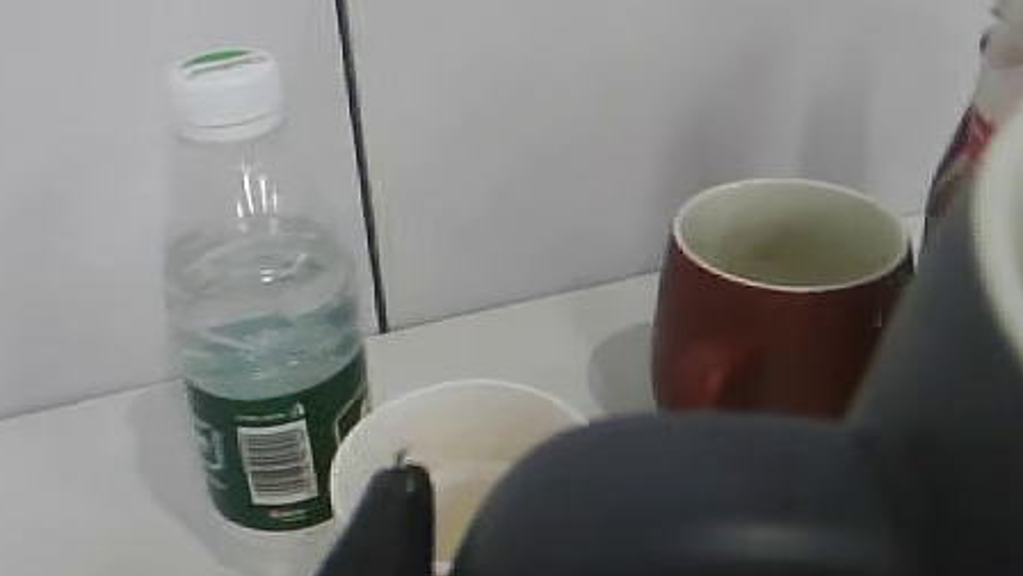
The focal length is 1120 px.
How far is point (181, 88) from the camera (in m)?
0.306
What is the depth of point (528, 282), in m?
0.506
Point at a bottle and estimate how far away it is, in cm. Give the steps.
Position in the image: (256, 277)
Edges: (171, 324), (357, 304)
Size in pixels = √((357 − 171)² + (324 − 304)²) = 187 px
Real size ≈ 5.6 cm
Depth = focal length × real size ÷ size in pixels = 1120 × 5.6 ÷ 187 = 33.5 cm
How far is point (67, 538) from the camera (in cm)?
39.4
